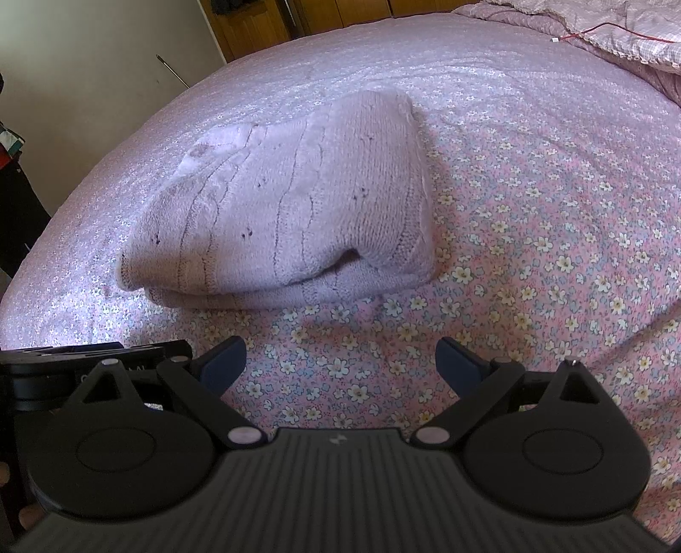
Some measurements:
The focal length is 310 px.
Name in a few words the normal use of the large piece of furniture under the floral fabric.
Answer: Sleeping or resting on
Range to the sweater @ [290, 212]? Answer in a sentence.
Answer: Judging by eye, the sweater @ [290, 212] is 7.7 in from the camera.
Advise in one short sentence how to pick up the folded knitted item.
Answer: Grip several layers together gently and lift slowly so it stays folded and the yarn doesn't snag.
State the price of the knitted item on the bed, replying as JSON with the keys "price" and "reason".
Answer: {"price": null, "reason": "The price can't be told from the photo."}
